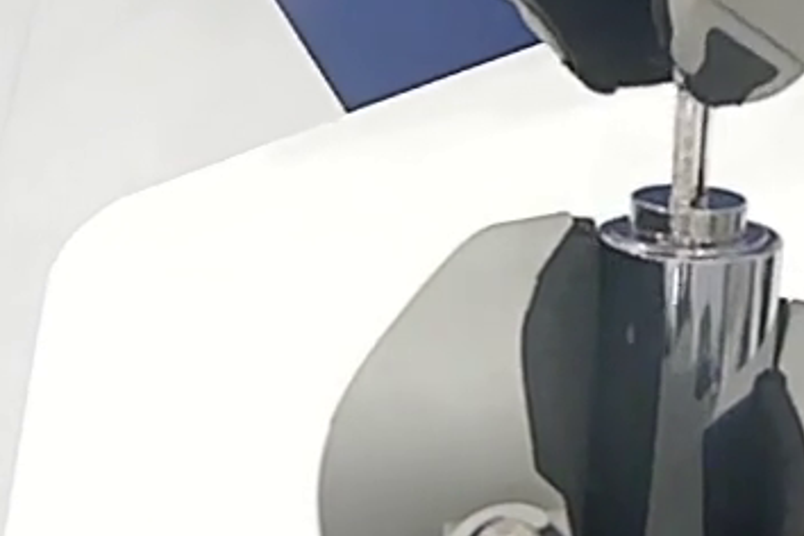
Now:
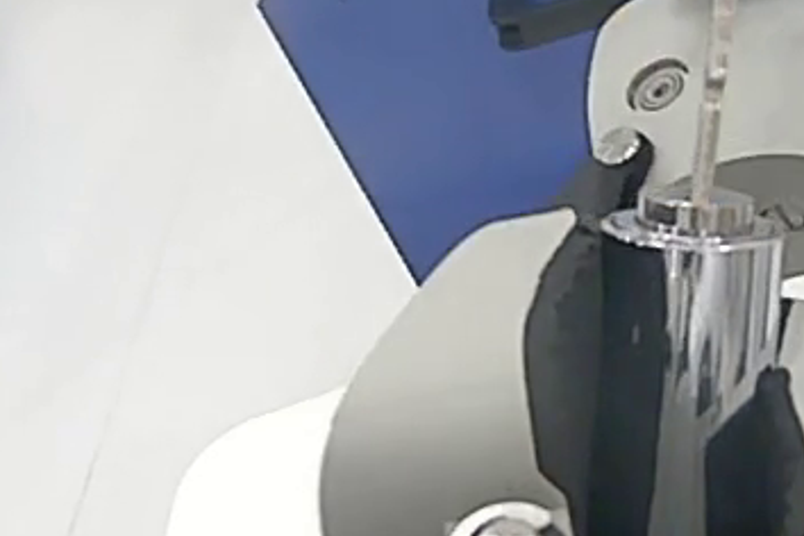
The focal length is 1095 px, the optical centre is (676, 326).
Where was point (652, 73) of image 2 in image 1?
moved
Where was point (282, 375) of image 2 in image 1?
[160, 144]
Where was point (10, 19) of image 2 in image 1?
out of view
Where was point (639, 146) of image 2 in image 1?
moved
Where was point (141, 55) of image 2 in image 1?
out of view
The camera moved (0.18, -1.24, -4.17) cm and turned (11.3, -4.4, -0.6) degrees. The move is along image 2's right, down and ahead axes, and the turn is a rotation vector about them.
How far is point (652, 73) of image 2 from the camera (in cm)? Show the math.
In image 1: it moved, so can't triangulate
Depth ≈ 19.3 cm
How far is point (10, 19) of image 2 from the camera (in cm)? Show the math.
In image 1: out of view, so can't triangulate
Depth ≈ 377.7 cm
